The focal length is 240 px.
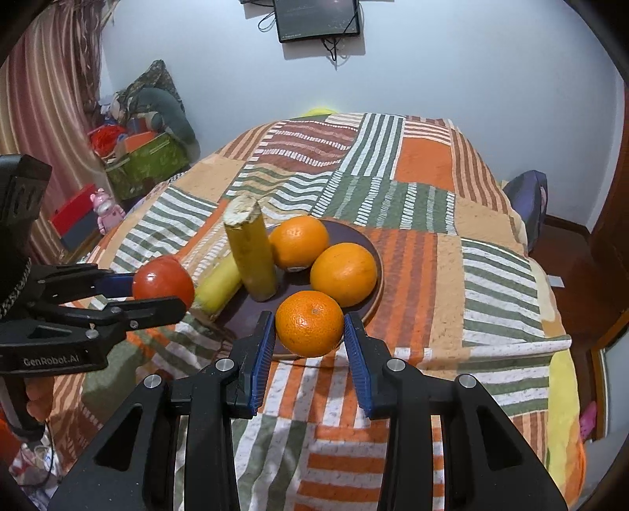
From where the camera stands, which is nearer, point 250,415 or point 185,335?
point 250,415

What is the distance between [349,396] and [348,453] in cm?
4.8

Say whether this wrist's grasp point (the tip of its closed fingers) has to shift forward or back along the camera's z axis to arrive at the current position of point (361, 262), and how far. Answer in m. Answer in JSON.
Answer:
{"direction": "forward", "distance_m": 0.081}

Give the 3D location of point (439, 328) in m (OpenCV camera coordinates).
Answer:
(0.125, 0.064, 0.200)

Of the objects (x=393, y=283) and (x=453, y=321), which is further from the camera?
(x=393, y=283)

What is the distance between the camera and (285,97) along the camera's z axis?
3.633ft

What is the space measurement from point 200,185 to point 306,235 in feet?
1.057

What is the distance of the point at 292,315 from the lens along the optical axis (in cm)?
11.1

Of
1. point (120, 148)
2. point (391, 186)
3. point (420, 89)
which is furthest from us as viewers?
point (120, 148)

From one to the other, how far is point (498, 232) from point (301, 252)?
323 mm

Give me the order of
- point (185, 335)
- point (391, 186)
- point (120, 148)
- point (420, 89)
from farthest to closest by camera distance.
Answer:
point (120, 148)
point (420, 89)
point (391, 186)
point (185, 335)

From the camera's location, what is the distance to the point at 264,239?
8.43 inches

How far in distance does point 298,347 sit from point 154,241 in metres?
0.371

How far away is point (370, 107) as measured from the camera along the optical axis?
1043mm

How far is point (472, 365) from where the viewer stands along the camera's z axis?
165 millimetres

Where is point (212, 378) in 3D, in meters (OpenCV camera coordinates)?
(-0.031, 0.039, 0.069)

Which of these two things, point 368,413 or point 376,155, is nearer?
point 368,413

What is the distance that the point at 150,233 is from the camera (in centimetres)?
36.1

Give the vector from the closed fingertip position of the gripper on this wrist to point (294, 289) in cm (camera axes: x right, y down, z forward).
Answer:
(-1.5, -0.5, 13.7)

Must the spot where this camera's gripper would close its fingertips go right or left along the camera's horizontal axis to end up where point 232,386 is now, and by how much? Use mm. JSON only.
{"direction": "left", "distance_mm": 26}

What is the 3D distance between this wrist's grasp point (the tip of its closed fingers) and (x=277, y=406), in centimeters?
9.1

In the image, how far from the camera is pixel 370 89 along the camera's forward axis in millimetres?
971

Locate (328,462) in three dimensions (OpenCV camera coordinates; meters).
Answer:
(0.015, 0.143, 0.129)

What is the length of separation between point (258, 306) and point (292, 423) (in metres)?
0.132

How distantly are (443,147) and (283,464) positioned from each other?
1.933ft

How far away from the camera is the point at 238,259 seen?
0.717 ft

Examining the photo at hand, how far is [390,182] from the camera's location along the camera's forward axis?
387 mm
